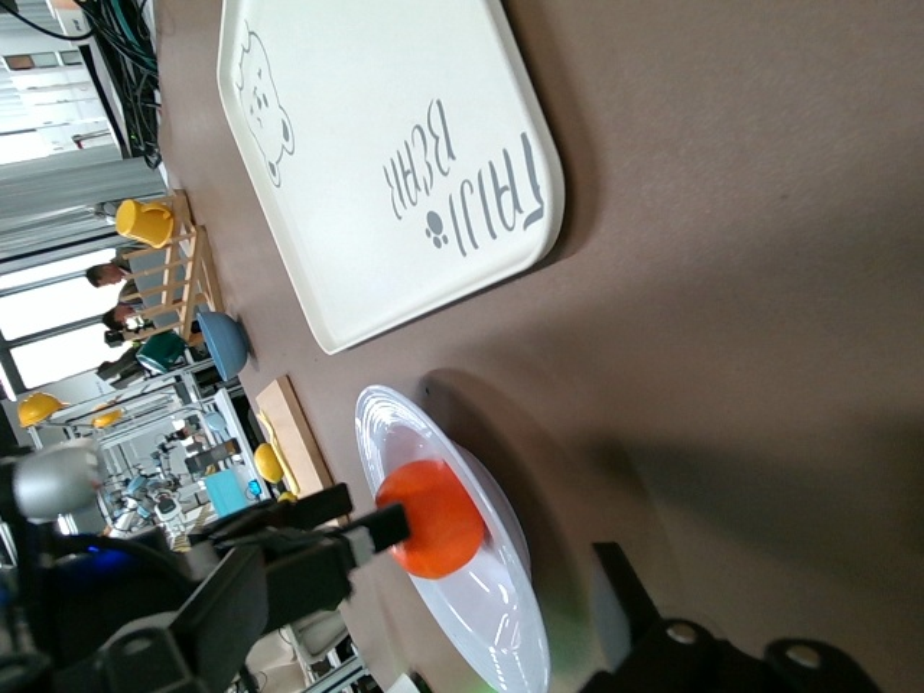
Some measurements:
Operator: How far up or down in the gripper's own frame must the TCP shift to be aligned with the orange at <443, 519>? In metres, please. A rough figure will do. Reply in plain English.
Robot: The up/down move of the end effector in its own frame that lines it up with the orange at <443, 519> is 0.06 m down.
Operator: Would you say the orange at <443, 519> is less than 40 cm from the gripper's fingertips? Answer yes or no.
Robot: yes
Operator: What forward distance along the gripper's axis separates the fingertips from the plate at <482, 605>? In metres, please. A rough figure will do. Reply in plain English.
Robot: Depth-wise, along the approach, the plate at <482, 605> lies in front of the fingers by 0.21 m.
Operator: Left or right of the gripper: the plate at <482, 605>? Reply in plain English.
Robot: The lateral correction needed for the plate at <482, 605> is to the right.
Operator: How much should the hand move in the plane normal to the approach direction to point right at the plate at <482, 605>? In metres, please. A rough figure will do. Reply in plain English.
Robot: To line the gripper up with the plate at <482, 605> in its own frame, it should move 0.02 m right and 0.14 m down.
